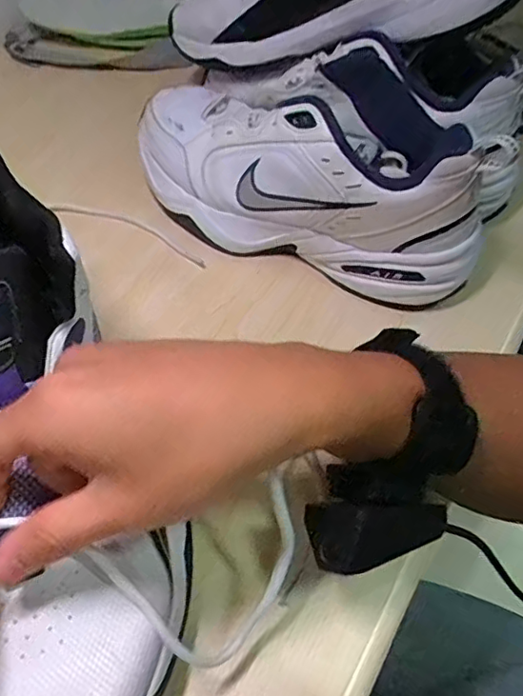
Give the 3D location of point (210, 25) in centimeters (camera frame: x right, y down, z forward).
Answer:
(-4.1, -25.7, 46.0)

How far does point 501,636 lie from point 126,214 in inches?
18.28

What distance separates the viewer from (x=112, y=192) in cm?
47.4

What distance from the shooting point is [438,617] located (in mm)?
505

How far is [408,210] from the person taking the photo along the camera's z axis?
0.351 m

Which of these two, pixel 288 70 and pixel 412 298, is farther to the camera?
pixel 288 70

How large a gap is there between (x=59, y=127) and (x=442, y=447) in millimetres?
451

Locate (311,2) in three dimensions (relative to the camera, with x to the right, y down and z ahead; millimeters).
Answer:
(36, -249, 417)

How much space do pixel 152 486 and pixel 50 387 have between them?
50 millimetres

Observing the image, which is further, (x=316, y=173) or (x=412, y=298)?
(x=412, y=298)

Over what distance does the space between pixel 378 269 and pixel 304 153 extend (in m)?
0.092

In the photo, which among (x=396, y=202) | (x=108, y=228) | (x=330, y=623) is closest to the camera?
(x=330, y=623)

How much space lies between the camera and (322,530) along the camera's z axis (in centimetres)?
26.0

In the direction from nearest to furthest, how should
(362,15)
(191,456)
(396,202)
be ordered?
(191,456) < (396,202) < (362,15)

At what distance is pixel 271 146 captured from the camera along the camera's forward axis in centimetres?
37.4

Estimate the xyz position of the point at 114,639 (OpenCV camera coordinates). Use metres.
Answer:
(-0.058, 0.115, 0.229)

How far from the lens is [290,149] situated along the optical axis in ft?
1.197

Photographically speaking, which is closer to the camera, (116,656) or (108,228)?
(116,656)

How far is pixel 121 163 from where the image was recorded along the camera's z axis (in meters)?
0.491

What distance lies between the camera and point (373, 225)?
1.201 feet

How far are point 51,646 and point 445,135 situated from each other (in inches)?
13.83

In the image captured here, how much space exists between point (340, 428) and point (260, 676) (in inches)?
5.23

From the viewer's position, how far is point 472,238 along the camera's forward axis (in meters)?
0.369
